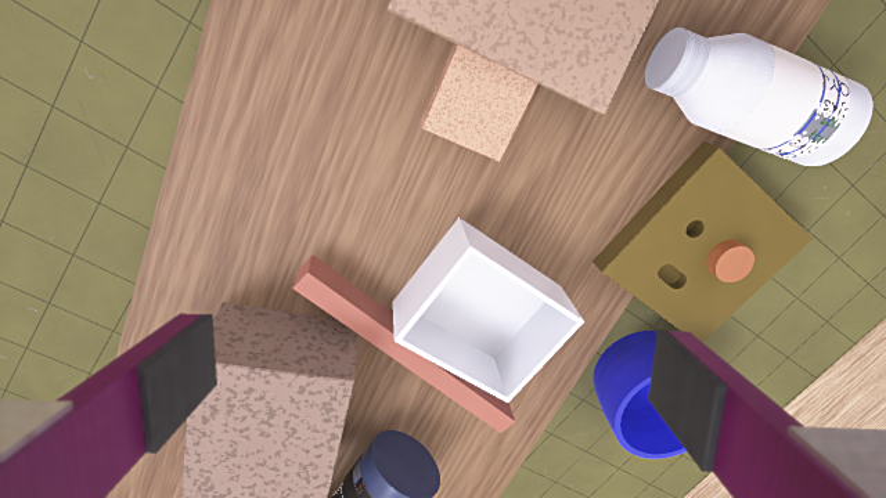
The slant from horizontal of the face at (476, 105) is 0°.
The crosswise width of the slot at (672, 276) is 1cm.
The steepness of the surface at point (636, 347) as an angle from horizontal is 84°.
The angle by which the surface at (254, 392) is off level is 0°.
